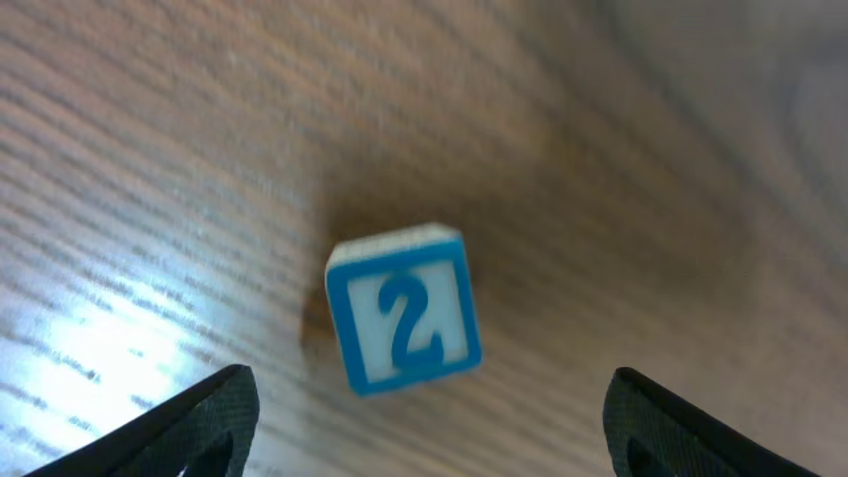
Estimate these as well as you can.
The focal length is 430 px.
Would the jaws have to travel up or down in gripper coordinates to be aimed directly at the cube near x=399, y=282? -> Up.
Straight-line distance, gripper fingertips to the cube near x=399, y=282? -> ~0.026 m.
